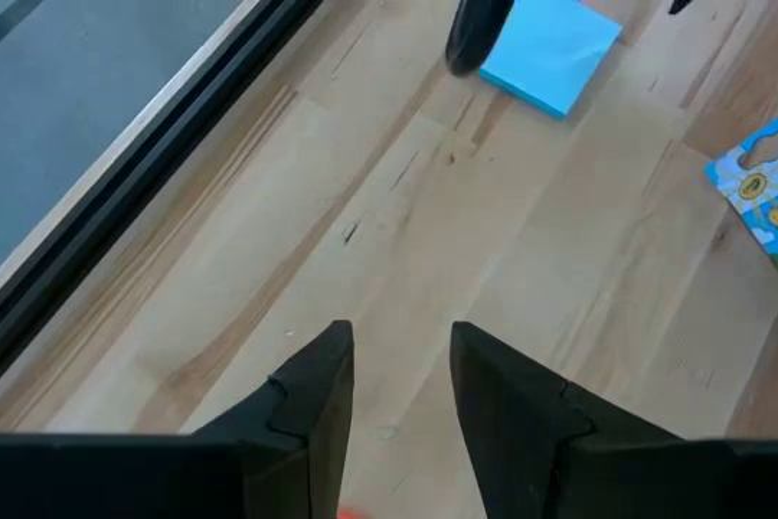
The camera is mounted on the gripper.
Shift the hand to face the small box at (772, 189): how much over and up or down in centimetres?
=> 19.9 cm to the right, 1.0 cm up
Tool tip moves 20 cm along its heading. Still short of the small box at (772, 189) afterwards?
=> no
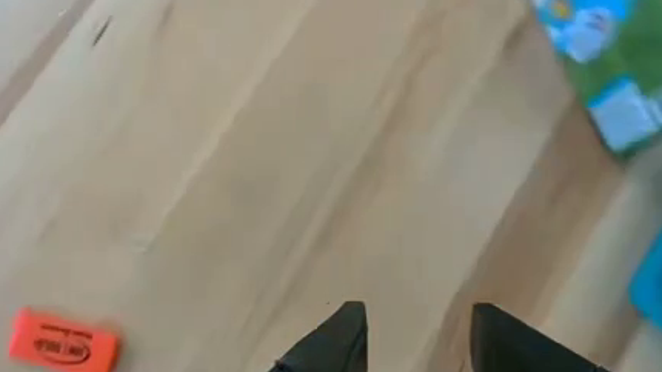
Shift the hand to face the small red eraser at (59, 343): how much over and up or down in centimetres?
=> 15.7 cm to the left, 6.5 cm down
Tool tip moves 4 cm along its heading. Still short of the small red eraser at (59, 343) afterwards?
=> yes
